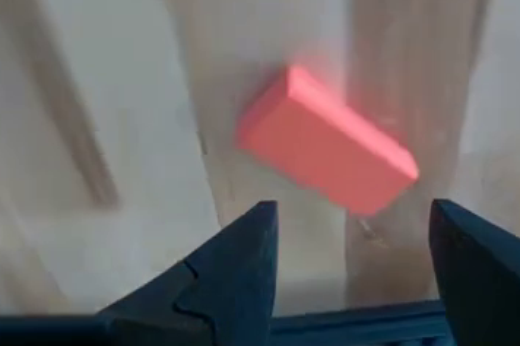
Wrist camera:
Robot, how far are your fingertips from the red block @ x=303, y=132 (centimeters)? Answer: 5.3
